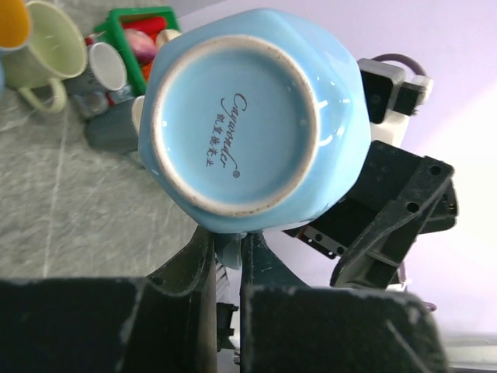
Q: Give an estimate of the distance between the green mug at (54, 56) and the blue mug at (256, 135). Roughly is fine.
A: 0.44 m
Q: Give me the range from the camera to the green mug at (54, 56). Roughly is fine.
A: 0.40 m
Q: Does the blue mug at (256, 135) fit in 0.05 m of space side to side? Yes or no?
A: no
